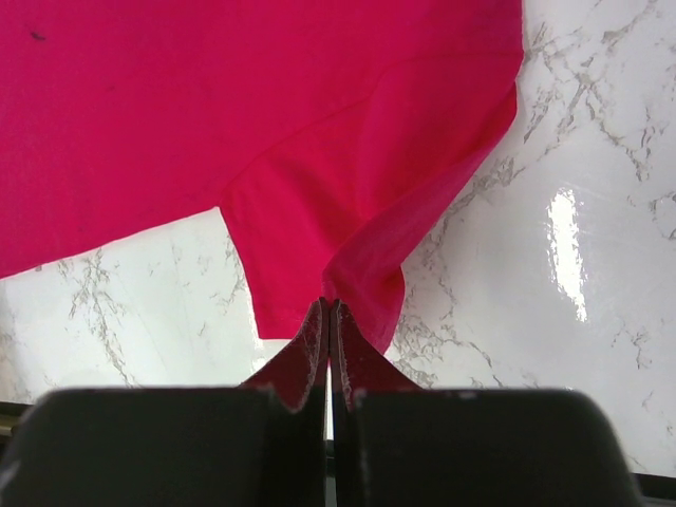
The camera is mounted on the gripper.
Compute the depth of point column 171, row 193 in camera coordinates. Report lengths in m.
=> 0.30 meters
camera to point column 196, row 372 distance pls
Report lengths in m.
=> 0.32 meters
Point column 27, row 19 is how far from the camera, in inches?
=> 13 inches
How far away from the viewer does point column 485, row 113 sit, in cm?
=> 20 centimeters
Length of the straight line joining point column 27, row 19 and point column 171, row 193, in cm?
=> 19 centimeters
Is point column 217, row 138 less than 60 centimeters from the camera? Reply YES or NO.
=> YES
